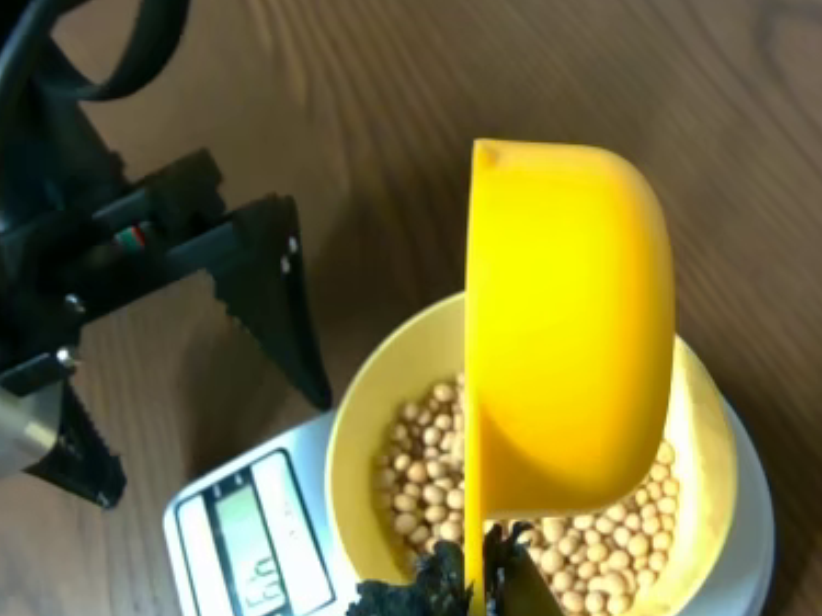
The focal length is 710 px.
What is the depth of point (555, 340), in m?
0.093
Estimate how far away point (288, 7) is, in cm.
45.5
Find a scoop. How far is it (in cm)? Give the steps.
Position in the image: (571, 275)
Edges: (569, 145), (569, 514)
Size in pixels = 514 - 145 = 369 px
Real size ≈ 5.3 cm
Distance from the camera = focal length * real size / size in pixels = 710 * 5.3 / 369 = 10.2 cm
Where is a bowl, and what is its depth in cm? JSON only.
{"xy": [419, 356], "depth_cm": 24.0}
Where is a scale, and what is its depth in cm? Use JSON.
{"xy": [264, 575], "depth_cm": 27.0}
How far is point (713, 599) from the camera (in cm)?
22.2
